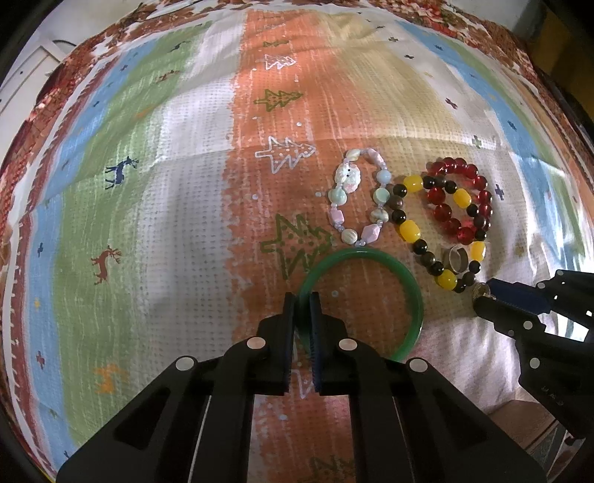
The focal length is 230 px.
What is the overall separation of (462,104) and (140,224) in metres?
0.343

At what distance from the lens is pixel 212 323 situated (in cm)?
11.3

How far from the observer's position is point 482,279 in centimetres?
12.8

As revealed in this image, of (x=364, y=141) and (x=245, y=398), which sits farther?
(x=364, y=141)

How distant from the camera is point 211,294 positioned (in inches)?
4.67

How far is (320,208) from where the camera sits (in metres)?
0.139

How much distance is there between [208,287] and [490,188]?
0.238 metres

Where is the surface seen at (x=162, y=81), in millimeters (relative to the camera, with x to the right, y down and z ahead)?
(-170, -200, 185)

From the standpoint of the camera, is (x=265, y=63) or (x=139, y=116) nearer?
(x=139, y=116)

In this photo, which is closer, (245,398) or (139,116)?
(245,398)

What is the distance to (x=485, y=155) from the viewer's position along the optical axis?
0.523 ft

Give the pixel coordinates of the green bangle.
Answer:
(408,293)

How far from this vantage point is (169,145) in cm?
15.1

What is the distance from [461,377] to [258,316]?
14.1cm

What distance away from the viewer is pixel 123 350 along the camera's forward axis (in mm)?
102

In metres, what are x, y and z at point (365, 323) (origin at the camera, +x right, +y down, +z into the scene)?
(0.036, 0.044, 0.119)

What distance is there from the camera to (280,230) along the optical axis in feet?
0.437
